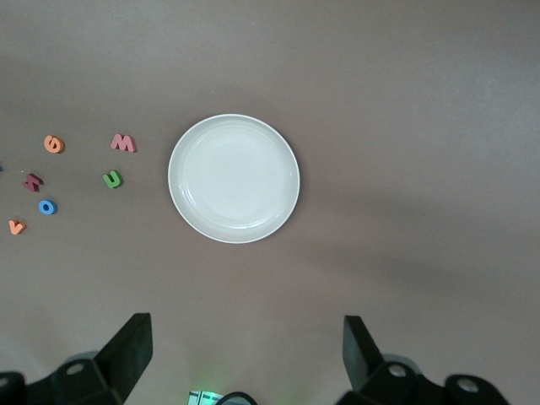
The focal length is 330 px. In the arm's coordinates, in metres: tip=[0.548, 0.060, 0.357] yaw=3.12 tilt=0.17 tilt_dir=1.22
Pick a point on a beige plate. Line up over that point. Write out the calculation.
Beige plate: pixel (234, 179)
Spot straight below the gripper: (275, 179)
Error right in the picture: about -0.063 m
Error up in the picture: about -0.001 m
Picture right, in the arm's axes = (cos(yaw), sin(yaw)) = (cos(3.12), sin(3.12)) = (-1.000, 0.022)
Picture up, in the arm's axes = (-sin(yaw), cos(yaw)) = (-0.022, -1.000)
Move = error right * picture right + error up * picture up = -0.063 * (-1.000, 0.022) + (-0.001) * (-0.022, -1.000) = (0.063, 0.000) m
New position = tip + move = (0.548, 0.060) + (0.063, 0.000) = (0.611, 0.060) m
Length of the move = sqrt(0.063^2 + 0.000^2) = 0.063 m
Lined up to begin with (within 0.02 m)? 0.063 >= 0.02, so no
